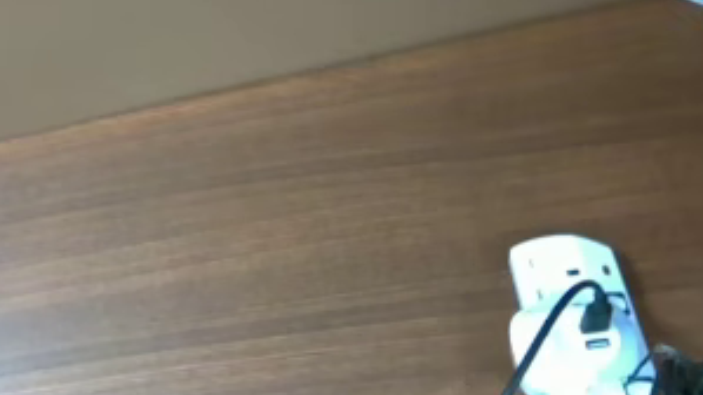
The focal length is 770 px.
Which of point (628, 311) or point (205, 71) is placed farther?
point (205, 71)

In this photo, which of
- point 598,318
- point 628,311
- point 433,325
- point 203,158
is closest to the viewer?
point 598,318

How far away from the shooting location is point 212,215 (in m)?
0.606

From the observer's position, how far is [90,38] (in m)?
0.595

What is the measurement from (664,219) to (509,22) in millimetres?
212

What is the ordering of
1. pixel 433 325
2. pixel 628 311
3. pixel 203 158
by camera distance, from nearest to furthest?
pixel 628 311 < pixel 433 325 < pixel 203 158

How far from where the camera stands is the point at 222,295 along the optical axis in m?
0.570

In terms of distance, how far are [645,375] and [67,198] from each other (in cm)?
45.6

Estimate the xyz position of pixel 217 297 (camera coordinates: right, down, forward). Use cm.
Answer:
(-10.0, 7.3, 56.9)

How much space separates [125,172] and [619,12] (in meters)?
0.438

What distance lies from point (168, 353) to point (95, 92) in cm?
24.5

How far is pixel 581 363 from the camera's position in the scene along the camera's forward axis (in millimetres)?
451

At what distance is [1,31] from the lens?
1.875 ft

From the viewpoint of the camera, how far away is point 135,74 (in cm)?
63.9

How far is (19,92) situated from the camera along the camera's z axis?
63.6 centimetres

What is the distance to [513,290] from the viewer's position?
53.9 centimetres

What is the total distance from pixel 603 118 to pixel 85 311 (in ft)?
1.385

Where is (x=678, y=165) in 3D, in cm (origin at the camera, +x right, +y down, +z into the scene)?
(23.2, -2.4, 56.8)

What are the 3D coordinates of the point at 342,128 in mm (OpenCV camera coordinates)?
(-9, -58, 631)

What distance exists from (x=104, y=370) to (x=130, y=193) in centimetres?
14.9

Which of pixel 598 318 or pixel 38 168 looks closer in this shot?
pixel 598 318

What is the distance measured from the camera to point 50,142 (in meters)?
0.673

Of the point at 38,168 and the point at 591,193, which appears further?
the point at 38,168
